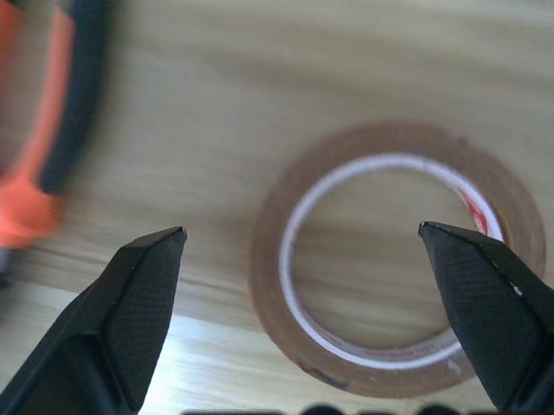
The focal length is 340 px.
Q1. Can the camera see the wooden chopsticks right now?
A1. No

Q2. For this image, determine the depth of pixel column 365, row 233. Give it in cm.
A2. About 13.2 cm.

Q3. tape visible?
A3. Yes

